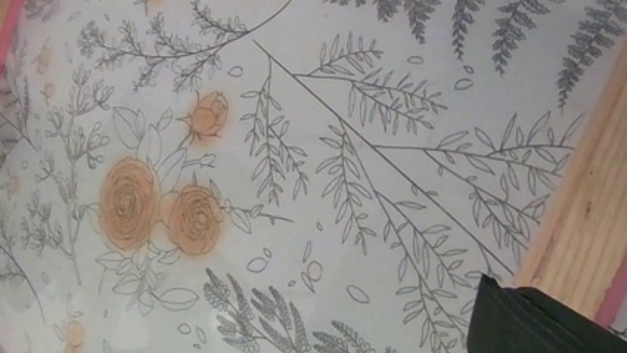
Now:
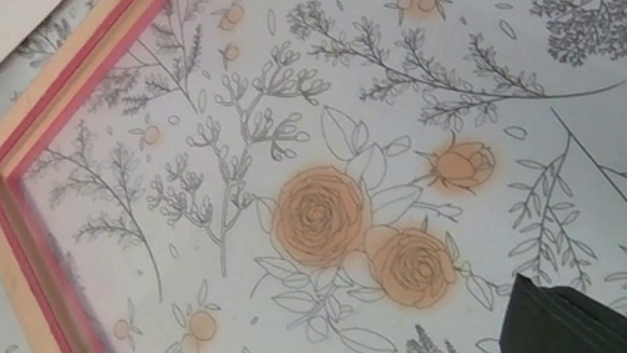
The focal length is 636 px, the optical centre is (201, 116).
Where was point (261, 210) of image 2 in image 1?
[91, 216]
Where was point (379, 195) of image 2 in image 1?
[161, 167]
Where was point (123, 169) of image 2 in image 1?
[1, 222]
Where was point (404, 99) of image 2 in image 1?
[161, 77]
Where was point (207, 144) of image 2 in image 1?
[48, 175]
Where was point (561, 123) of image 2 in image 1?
[262, 50]
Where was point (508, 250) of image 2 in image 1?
[250, 175]
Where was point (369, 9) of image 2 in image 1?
[125, 11]
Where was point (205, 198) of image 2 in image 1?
[56, 222]
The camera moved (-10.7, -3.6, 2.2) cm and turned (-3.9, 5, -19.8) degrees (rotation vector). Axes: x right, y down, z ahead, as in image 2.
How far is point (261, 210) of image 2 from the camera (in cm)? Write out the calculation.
In image 1: (91, 216)
Lens distortion: small
With the camera's turn undone = (91, 216) rotated by (3.9, -5, 19.8) degrees = (14, 121)
Disparity in x = 14 - 261 = -247 px
Pixels from centre = 14 - 201 = -187 px
Depth = (focal length × move right - pixels from centre × move ahead) / disparity = (636 × (-10.7) - (-187) × 2.2) / (-247) = (-6805.2 - (-411.4)) / (-247) = -6393.8 / (-247) = 25.9 cm
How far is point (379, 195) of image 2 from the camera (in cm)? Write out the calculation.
In image 1: (161, 167)
Lens distortion: small
With the camera's turn undone = (161, 167) rotated by (3.9, -5, 19.8) degrees = (98, 98)
Disparity in x = 98 - 379 = -281 px
Pixels from centre = 98 - 201 = -103 px
Depth = (focal length × move right - pixels from centre × move ahead) / disparity = (636 × (-10.7) - (-103) × 2.2) / (-281) = (-6805.2 - (-226.6)) / (-281) = -6578.6 / (-281) = 23.4 cm
